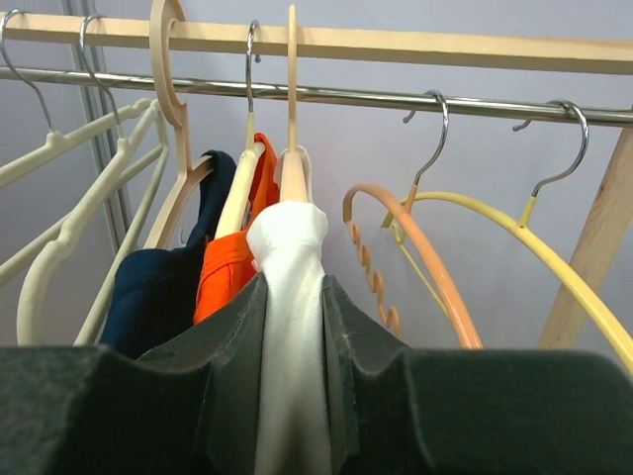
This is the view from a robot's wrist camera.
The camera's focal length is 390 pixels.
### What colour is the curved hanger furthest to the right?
It is yellow.

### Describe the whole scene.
Several hangers hang from a shiny metal rail that runs just below a light wooden bar, in front of a pale wall. Dark blue, orange and white garments hang near the middle, while the hangers on the left and right look empty. Two dark gripper fingers reach up from the bottom, on either side of the white garment.

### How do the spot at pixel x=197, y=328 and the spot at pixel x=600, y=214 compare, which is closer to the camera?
The spot at pixel x=197, y=328.

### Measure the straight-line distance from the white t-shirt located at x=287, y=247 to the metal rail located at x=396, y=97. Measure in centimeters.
~13.7 centimeters.

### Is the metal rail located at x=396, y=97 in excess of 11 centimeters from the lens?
Yes.

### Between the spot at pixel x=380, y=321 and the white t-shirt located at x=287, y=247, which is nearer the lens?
The white t-shirt located at x=287, y=247.

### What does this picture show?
It shows a dark gripper around a white garment on a clothes rack, with other garments and empty hangers nearby.

